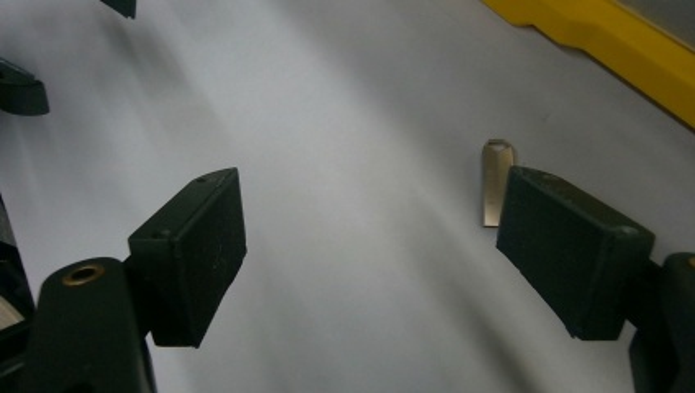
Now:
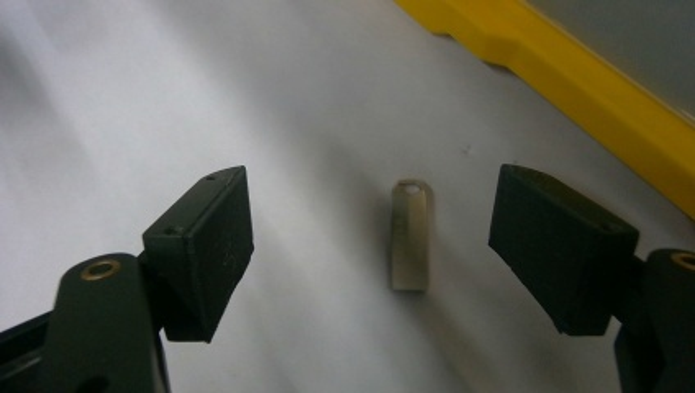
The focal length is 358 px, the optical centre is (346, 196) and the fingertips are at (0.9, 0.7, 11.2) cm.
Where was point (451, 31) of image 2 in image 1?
[534, 21]
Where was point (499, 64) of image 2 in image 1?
[576, 47]
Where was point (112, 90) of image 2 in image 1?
[236, 69]
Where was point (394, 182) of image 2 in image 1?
[484, 142]
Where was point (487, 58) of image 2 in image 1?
[566, 42]
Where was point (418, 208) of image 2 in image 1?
[506, 162]
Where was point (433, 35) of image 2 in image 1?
[515, 27]
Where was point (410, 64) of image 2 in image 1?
[495, 50]
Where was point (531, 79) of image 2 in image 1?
[606, 58]
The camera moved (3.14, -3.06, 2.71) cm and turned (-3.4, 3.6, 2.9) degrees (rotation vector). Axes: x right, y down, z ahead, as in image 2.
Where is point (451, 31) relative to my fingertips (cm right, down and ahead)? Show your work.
In image 1: (534, 21)
Lens distortion: small
With the camera's turn undone = (534, 21) rotated by (3.4, -3.6, -2.9) degrees = (502, -9)
Parallax in x = 502 - 451 = 51 px
Pixels from centre = 502 - 346 = 156 px
Depth = (focal length * move right - pixels from centre * move ahead) / parallax = (358 * 3.14 - 156 * 2.71) / 51 = (1124.12 - 422.76) / 51 = 701.36 / 51 = 13.8 cm
Right of the camera = (x - centre x) * depth / focal length = (451 - 346) * 13.8 / 358 = 4.0 cm
Down from the camera = (y - centre y) * depth / focal length = (31 - 196) * 13.8 / 358 = -6.4 cm
From the fingertips = (right, down, depth) - fingertips = (4.0, -6.4, 13.8) - (0.9, 0.7, 11.2) = (3.1, -7.1, 2.6) cm
Between the fingers? no
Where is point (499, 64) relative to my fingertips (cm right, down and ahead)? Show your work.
In image 1: (576, 47)
Lens distortion: small
With the camera's turn undone = (576, 47) rotated by (3.4, -3.6, -2.9) degrees = (543, 17)
Parallax in y = 17 - 64 = -47 px
Pixels from centre = 17 - 196 = -179 px
Depth = (focal length * move down - pixels from centre * move ahead) / parallax = (358 * (-3.06) - (-179) * 2.71) / (-47) = (-1095.48 - (-485.09)) / (-47) = -610.39 / (-47) = 13.0 cm
Right of the camera = (x - centre x) * depth / focal length = (499 - 346) * 13.0 / 358 = 5.6 cm
Down from the camera = (y - centre y) * depth / focal length = (64 - 196) * 13.0 / 358 = -4.8 cm
From the fingertips = (right, down, depth) - fingertips = (5.6, -4.8, 13.0) - (0.9, 0.7, 11.2) = (4.7, -5.5, 1.8) cm
Between the fingers? no
